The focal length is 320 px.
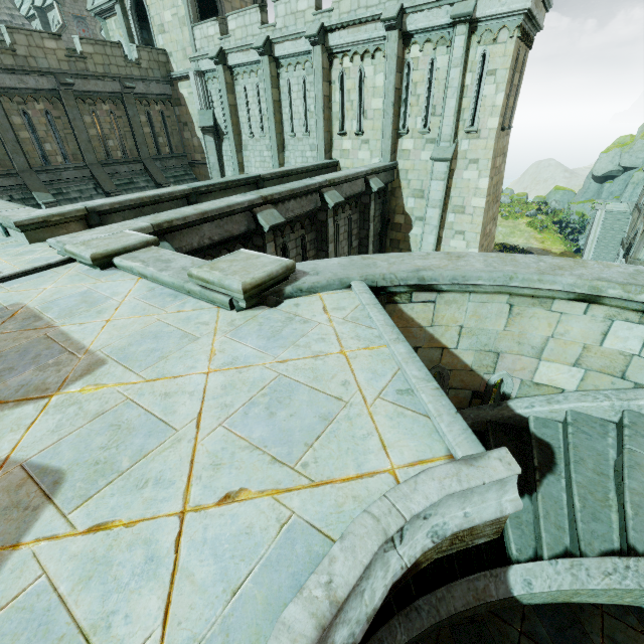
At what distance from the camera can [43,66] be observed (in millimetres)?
15695

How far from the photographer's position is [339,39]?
1403 centimetres

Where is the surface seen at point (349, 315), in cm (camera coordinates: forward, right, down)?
(359, 31, -7)

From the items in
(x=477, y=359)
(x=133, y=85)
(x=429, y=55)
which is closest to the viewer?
(x=477, y=359)

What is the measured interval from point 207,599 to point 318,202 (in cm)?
1107

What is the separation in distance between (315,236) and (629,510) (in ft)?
35.0

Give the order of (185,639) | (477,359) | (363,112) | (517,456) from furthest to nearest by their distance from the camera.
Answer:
(363,112), (477,359), (517,456), (185,639)

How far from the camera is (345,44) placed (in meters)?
14.0

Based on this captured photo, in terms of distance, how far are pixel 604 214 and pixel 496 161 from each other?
2693cm

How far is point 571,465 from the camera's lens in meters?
3.67

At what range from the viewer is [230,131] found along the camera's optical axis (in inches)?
759

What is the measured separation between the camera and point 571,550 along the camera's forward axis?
314 centimetres

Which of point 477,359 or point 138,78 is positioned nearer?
point 477,359

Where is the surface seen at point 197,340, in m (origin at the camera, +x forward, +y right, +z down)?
(3.27, -1.26, 0.19)

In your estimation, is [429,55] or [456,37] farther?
[429,55]

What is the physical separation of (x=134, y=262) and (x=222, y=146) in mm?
19480

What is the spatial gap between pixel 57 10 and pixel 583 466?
63.5 m

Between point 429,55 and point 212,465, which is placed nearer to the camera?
point 212,465

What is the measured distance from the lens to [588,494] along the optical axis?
11.0ft

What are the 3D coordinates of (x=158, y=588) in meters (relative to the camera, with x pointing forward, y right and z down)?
(1.51, -0.77, 1.25)

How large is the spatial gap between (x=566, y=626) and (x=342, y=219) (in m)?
12.4

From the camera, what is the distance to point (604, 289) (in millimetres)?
3762

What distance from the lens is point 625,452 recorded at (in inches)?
137
